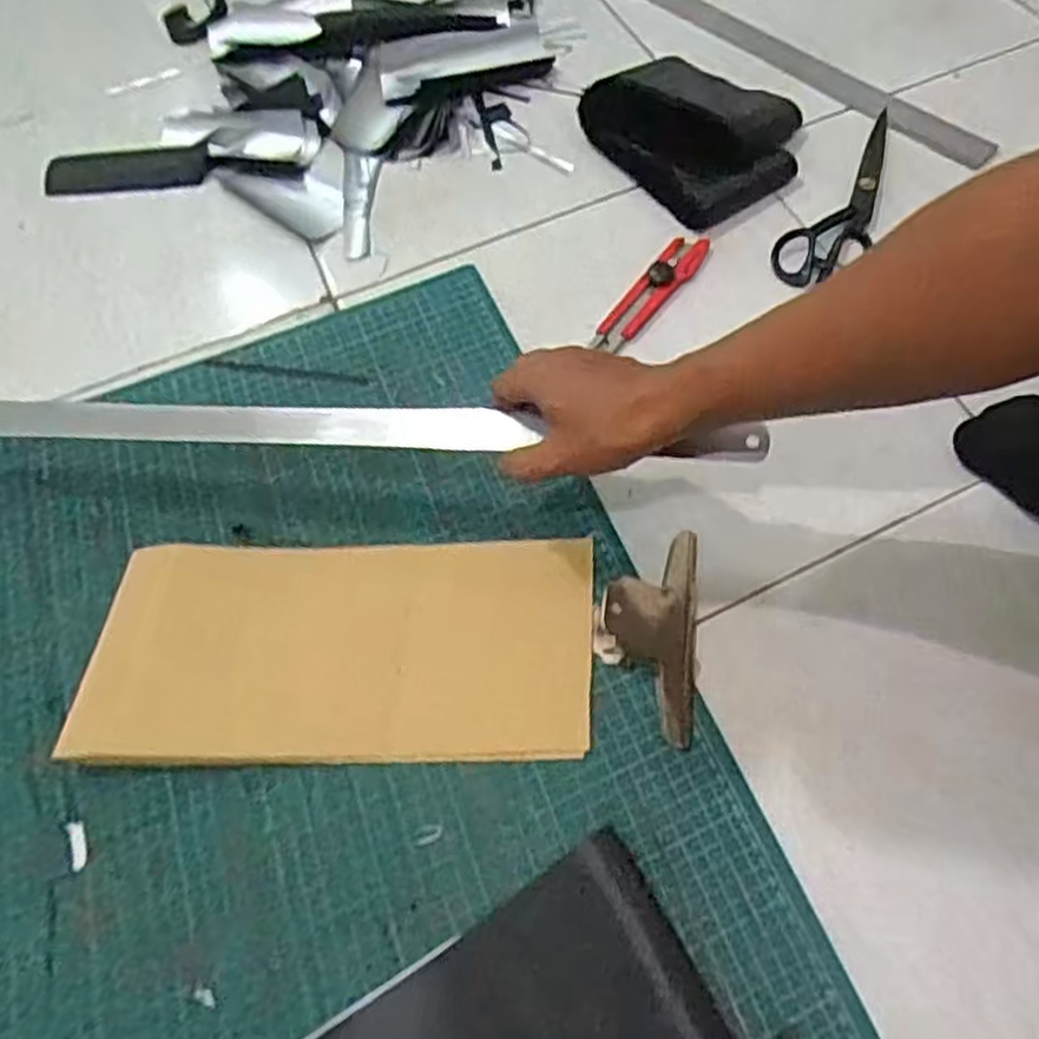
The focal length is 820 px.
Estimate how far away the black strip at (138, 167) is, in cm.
78.0
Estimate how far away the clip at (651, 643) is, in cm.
52.4
